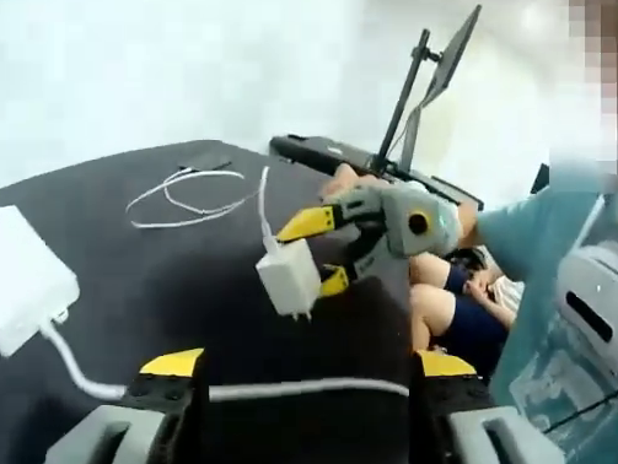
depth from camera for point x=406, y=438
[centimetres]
14.7 centimetres
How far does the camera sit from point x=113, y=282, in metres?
0.196 metres
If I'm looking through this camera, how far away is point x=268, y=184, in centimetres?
58.3 centimetres
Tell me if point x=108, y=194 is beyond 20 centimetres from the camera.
yep
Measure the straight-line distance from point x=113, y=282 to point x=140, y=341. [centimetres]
7.7 centimetres
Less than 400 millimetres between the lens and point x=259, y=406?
yep
